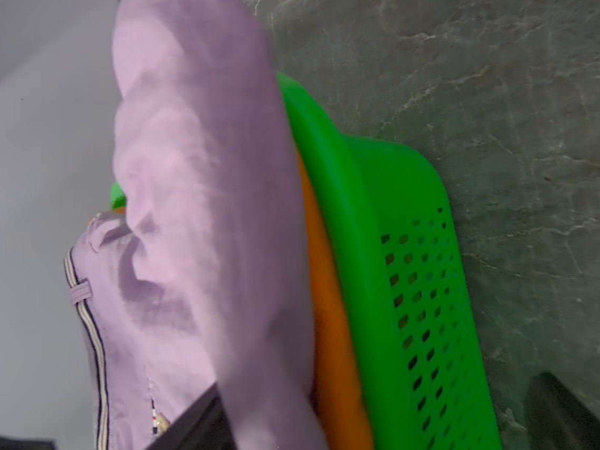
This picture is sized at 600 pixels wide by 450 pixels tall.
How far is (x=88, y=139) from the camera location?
2.185ft

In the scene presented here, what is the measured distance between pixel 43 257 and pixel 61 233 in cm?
4.1

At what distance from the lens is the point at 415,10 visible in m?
0.166

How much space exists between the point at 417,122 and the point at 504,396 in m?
0.142

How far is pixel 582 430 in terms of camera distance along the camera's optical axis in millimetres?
65

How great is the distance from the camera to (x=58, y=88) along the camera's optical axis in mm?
632

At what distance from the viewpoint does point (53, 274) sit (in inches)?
27.41

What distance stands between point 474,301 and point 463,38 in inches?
4.82

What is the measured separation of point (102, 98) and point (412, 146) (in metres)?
0.620

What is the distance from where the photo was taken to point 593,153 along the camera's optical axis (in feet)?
0.376

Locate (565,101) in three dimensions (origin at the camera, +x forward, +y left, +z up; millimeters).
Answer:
(119, -104, 45)

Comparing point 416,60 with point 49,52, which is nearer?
point 416,60

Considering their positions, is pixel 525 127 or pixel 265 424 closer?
pixel 265 424

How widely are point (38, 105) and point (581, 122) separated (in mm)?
722

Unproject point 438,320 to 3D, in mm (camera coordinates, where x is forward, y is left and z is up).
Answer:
(146, -59, -38)

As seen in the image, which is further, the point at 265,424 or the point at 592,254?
the point at 592,254

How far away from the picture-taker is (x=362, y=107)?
212 millimetres

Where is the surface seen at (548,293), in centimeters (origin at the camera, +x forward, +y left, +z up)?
(14.2, -11.1, -2.9)

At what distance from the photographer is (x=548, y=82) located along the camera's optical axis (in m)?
0.122

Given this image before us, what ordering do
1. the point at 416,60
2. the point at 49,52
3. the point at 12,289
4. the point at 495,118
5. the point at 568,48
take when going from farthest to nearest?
the point at 12,289, the point at 49,52, the point at 416,60, the point at 495,118, the point at 568,48

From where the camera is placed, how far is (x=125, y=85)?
10.4cm

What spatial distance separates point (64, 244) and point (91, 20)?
33.7 cm

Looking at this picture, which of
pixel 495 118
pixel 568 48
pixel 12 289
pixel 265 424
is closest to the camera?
pixel 265 424
